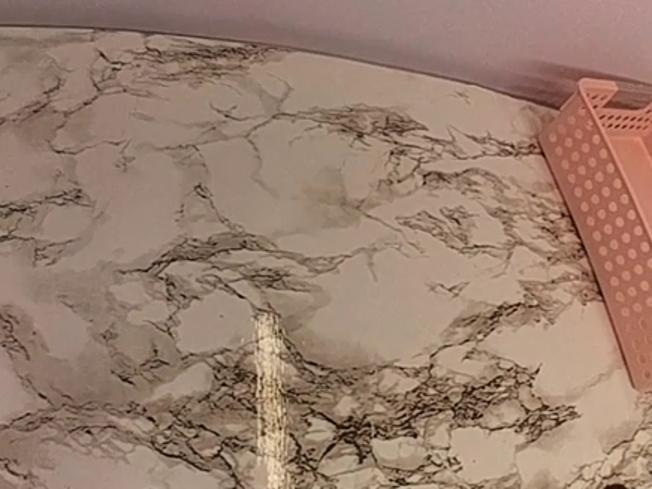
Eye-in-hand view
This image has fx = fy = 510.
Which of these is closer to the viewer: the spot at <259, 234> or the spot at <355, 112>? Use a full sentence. Of the spot at <259, 234> and the spot at <355, 112>, nearest the camera position is the spot at <259, 234>.
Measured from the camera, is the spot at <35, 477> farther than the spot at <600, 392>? no
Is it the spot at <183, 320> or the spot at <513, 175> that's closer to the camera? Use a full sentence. From the camera's viewpoint, the closer of the spot at <183, 320> and the spot at <513, 175> is the spot at <183, 320>.
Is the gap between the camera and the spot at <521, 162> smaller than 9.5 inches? no
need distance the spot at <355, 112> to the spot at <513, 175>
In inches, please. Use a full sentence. The spot at <513, 175> lies at a distance from the spot at <355, 112> of about 6.1 inches.
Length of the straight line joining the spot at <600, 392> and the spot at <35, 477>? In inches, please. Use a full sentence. The estimated distance from the spot at <35, 477> to the spot at <600, 392> is 16.9 inches.
